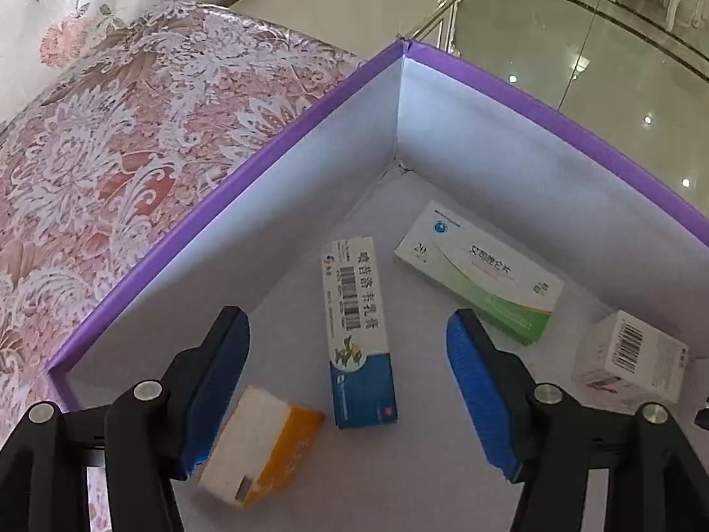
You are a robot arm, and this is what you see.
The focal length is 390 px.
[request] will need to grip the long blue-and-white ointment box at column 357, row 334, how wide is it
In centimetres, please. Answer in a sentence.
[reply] In reality, the long blue-and-white ointment box at column 357, row 334 is 3.1 cm wide.
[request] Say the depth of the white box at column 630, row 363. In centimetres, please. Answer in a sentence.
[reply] The range from the camera to the white box at column 630, row 363 is 16.8 cm.
